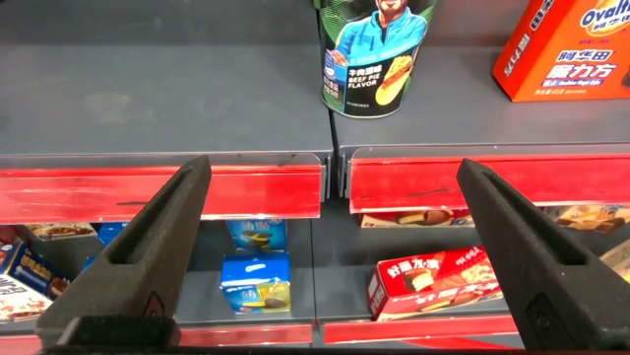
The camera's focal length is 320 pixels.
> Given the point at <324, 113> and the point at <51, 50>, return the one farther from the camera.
the point at <51, 50>
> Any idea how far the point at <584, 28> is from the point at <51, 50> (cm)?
41.8 cm
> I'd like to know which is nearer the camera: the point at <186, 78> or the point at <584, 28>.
the point at <584, 28>
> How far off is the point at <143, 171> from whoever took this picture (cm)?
20.8 cm
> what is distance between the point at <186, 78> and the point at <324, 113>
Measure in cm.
12.0 cm
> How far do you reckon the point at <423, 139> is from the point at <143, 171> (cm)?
18.8 cm
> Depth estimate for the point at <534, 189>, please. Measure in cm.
22.4 cm
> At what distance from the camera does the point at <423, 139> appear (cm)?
22.2 cm
